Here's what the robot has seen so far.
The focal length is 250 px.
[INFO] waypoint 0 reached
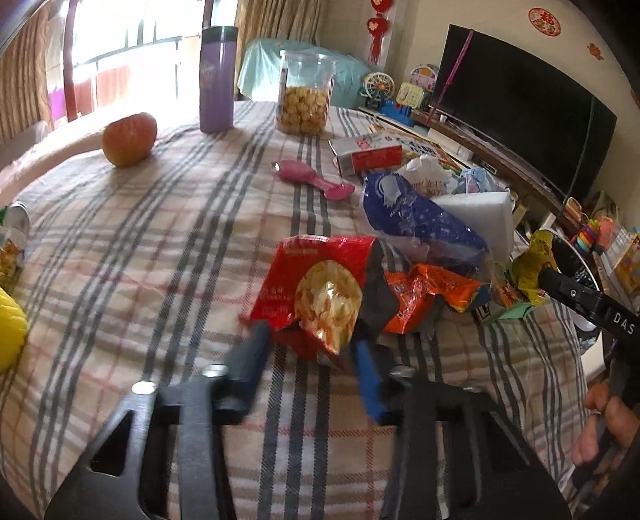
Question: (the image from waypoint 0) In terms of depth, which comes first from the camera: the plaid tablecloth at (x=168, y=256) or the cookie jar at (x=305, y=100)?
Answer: the plaid tablecloth

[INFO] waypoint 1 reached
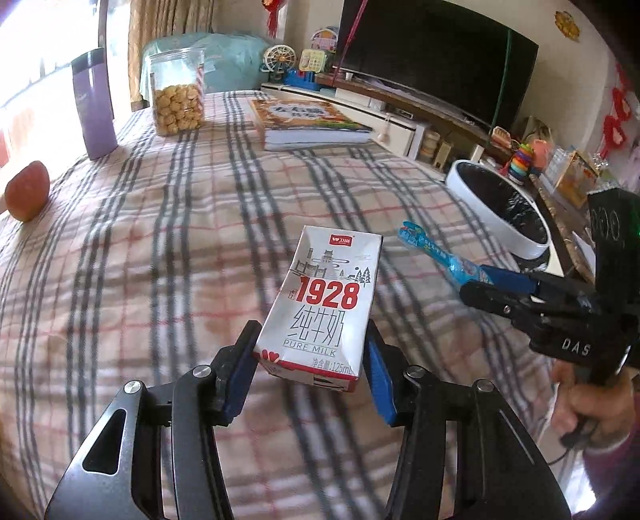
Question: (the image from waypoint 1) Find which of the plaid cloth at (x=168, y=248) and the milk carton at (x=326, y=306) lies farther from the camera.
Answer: the plaid cloth

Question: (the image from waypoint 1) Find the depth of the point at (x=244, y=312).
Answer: 6.0 inches

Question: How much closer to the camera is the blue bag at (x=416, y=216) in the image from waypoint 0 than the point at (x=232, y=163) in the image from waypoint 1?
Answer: 4.2 inches

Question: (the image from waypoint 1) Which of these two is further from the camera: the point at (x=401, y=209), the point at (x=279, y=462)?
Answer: the point at (x=401, y=209)

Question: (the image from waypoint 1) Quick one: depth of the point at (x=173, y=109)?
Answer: 11.5 inches

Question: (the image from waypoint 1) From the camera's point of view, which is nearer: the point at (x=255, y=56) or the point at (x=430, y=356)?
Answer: the point at (x=430, y=356)

